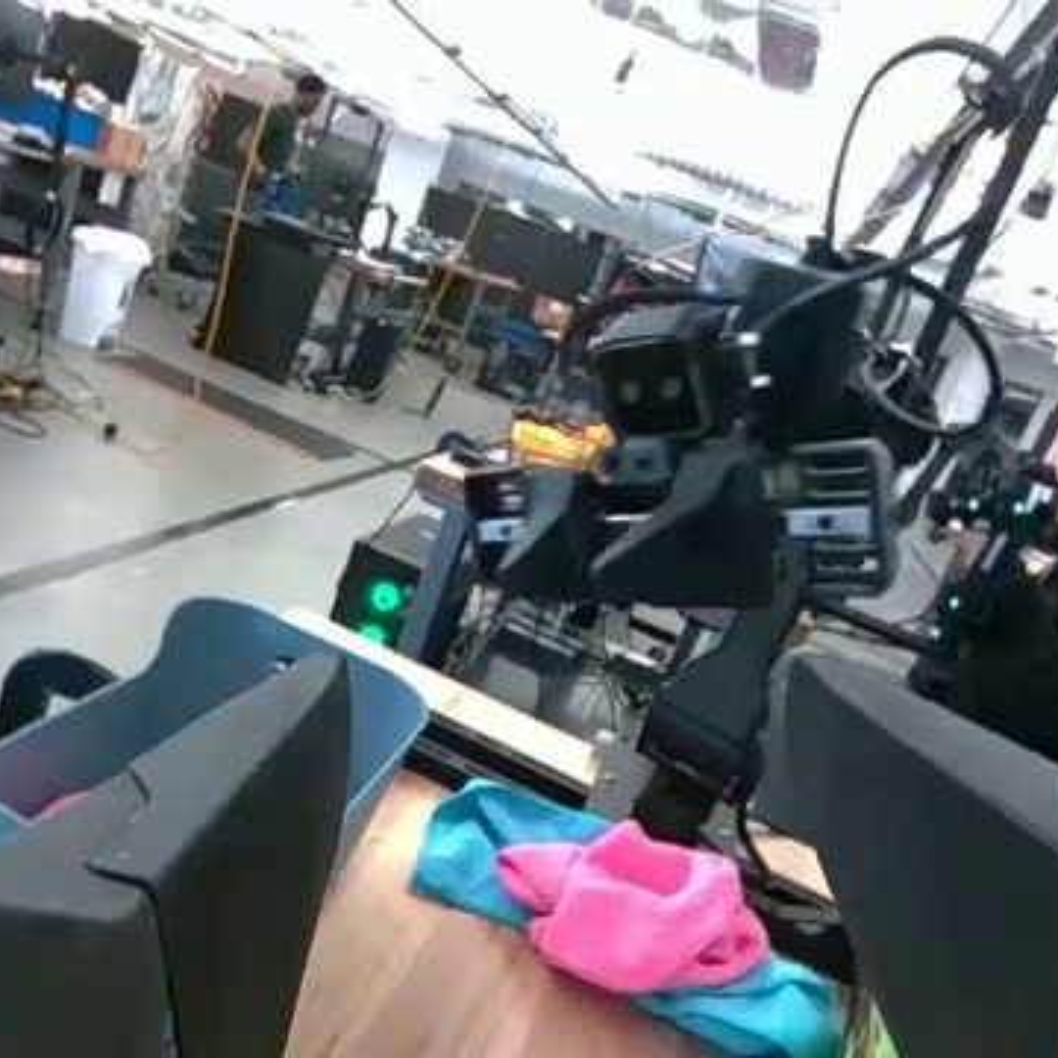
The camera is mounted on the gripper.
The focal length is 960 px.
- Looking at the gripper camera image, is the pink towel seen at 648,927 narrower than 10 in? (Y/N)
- Y
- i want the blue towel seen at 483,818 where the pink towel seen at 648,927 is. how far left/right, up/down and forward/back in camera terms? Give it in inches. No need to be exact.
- 4 in right / 1 in down / 5 in back
